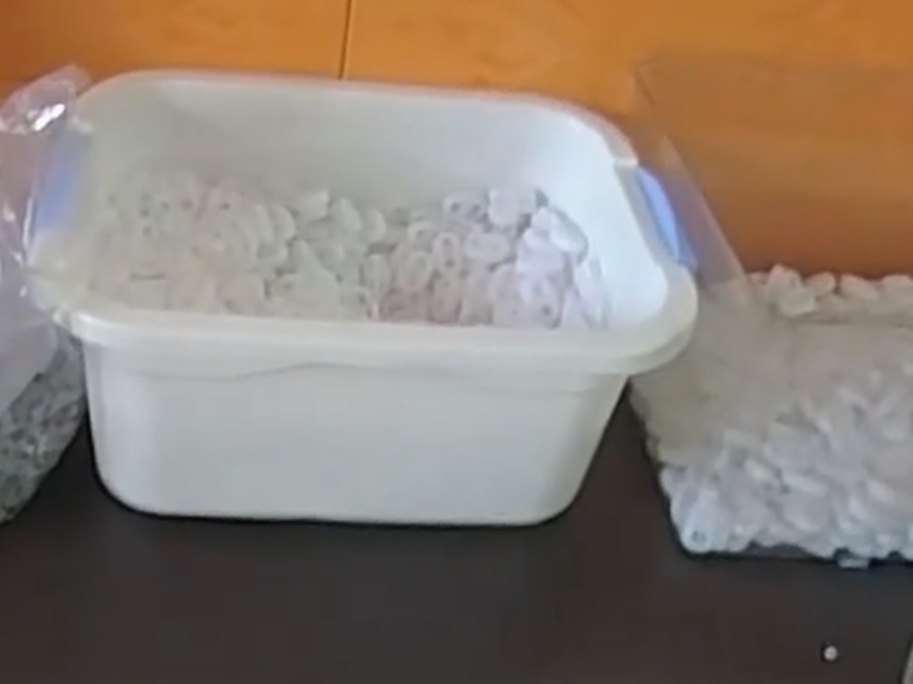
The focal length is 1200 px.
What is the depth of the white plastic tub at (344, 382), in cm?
52.8
